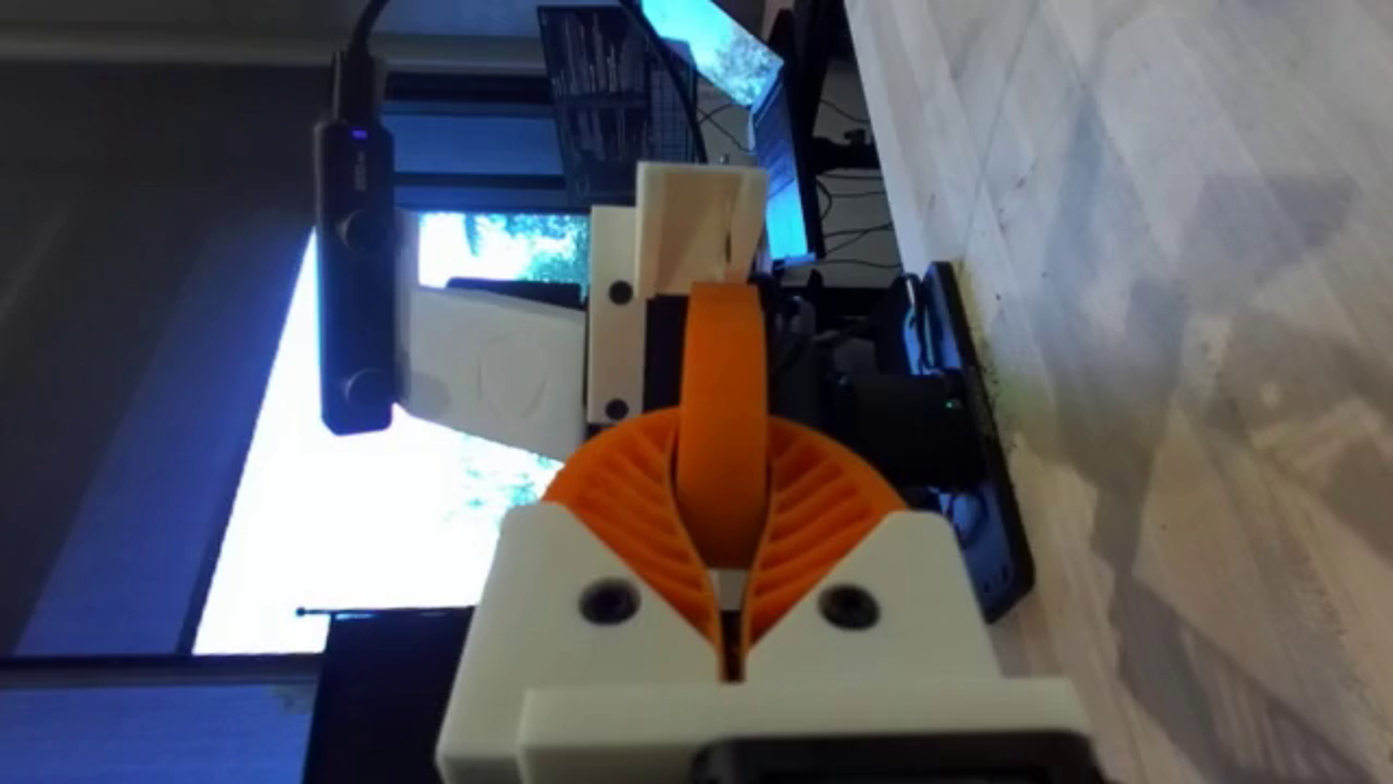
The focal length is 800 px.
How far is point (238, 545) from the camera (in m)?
2.213
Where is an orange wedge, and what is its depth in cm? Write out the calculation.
Pixel: (719, 393)
Edge pixels: (679, 423), (766, 426)
Size in the image = √((766 - 679)² + (426 - 423)²) = 87 px
Physical size ≈ 1.6 cm
Distance from the camera = focal length × physical size / size in the image = 800 × 1.6 / 87 = 14.7 cm
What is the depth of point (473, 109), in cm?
312.1
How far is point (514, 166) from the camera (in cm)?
311.5
